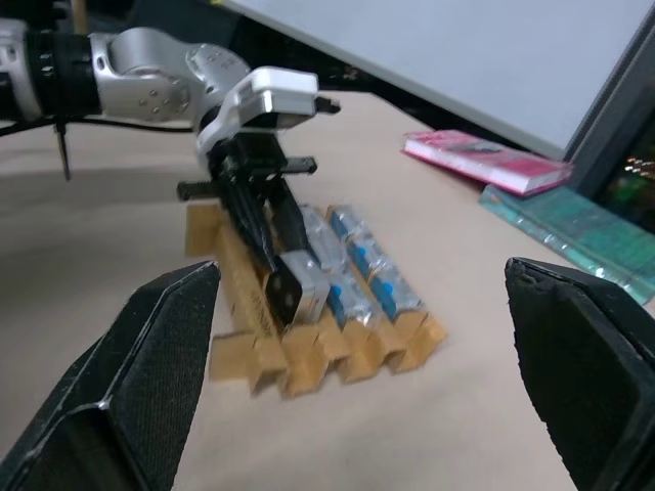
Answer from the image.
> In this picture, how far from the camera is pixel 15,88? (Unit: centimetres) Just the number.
27.3
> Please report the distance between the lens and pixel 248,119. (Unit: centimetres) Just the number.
27.3
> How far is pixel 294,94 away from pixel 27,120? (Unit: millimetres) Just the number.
197
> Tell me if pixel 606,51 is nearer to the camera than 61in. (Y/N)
Y
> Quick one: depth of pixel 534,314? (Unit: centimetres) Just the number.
8.4
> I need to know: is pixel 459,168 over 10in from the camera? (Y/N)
Y
